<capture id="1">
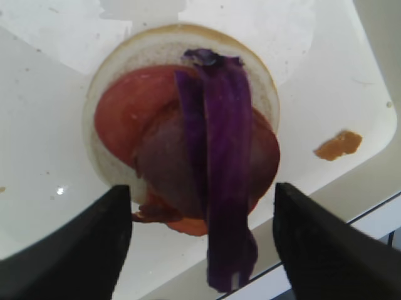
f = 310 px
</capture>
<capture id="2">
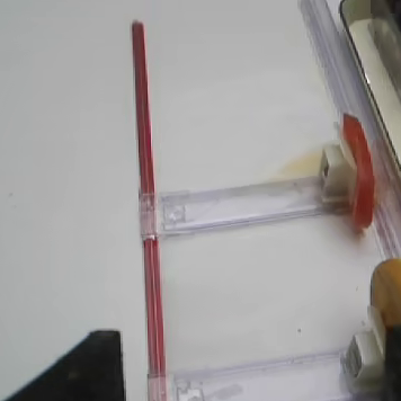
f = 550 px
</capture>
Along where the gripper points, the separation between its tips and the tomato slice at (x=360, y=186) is 23.7 cm.
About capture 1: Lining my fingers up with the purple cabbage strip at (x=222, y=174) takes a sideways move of 0.6 cm to the right.
